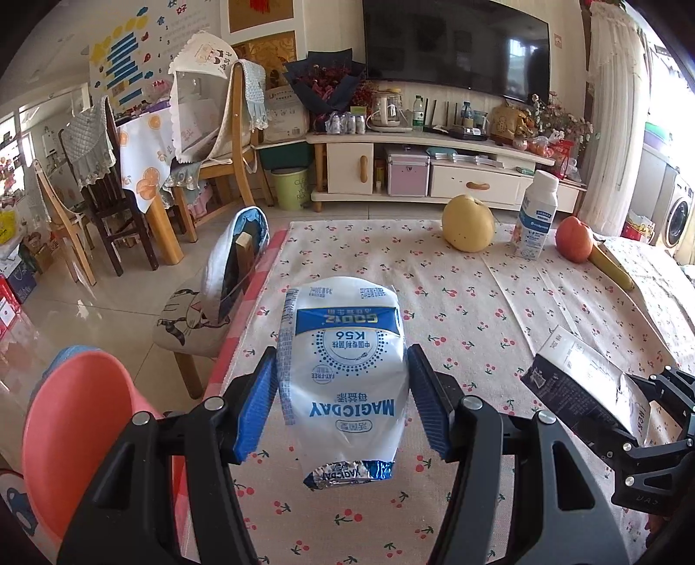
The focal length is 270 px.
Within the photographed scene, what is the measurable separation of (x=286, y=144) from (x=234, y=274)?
1140 mm

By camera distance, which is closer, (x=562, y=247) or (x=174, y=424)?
(x=174, y=424)

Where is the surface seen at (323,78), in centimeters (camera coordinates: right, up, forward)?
(-10.3, 105.4, 107.0)

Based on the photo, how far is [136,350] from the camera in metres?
0.784

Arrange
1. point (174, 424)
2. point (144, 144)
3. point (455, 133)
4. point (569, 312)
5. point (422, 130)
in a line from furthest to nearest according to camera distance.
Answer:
point (422, 130), point (455, 133), point (144, 144), point (569, 312), point (174, 424)

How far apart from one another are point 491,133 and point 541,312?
156.2 centimetres

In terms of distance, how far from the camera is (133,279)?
113.2cm

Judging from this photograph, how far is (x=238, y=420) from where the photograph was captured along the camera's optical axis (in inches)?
2.71

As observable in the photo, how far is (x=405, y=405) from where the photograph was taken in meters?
0.099

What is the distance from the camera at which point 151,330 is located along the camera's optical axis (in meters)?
0.861

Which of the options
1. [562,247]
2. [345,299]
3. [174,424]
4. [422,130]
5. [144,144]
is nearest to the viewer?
[174,424]

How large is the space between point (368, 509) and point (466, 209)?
350 millimetres

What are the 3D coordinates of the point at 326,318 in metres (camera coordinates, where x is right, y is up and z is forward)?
(-0.007, -0.015, 0.115)

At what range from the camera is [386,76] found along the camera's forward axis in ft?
3.785

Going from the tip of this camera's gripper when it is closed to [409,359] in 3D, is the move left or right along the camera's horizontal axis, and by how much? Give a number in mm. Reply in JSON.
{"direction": "right", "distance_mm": 29}

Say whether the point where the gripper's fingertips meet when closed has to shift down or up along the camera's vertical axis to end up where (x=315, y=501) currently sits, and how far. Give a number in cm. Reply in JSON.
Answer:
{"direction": "down", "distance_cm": 11.6}

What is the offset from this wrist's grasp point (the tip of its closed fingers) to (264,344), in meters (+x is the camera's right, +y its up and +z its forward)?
(-0.078, -0.025, 0.121)

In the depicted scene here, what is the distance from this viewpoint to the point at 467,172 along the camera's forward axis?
123.0cm

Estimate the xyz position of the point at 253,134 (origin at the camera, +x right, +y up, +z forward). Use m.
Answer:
(-0.516, 0.861, 1.301)

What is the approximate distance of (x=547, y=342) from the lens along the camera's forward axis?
5.86 inches

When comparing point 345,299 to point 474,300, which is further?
point 474,300

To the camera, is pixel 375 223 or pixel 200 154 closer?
pixel 375 223

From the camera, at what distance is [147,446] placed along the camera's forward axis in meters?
0.048

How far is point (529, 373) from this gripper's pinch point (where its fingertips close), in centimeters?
14.9

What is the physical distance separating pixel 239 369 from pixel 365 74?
5.049 ft

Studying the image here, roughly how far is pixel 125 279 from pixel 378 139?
5.168 feet

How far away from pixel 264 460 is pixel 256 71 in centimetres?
145.2
